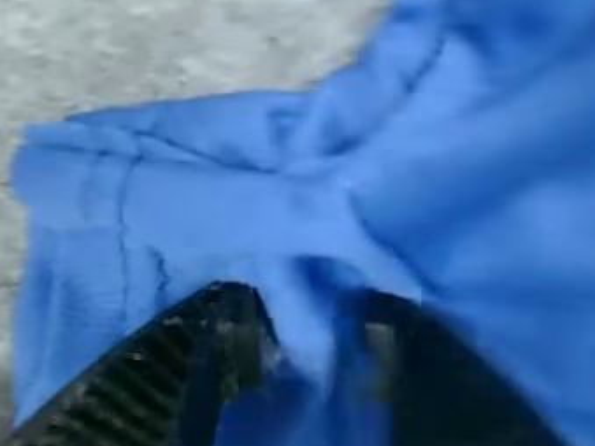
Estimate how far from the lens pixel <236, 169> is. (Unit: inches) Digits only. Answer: 4.2
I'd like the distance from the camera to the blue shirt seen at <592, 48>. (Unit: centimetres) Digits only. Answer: 9.2
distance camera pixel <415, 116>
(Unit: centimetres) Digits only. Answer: 9.7
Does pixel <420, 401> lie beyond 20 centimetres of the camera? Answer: no
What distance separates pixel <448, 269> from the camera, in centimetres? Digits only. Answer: 11.1
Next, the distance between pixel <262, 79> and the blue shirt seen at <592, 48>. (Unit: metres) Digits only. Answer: 0.040
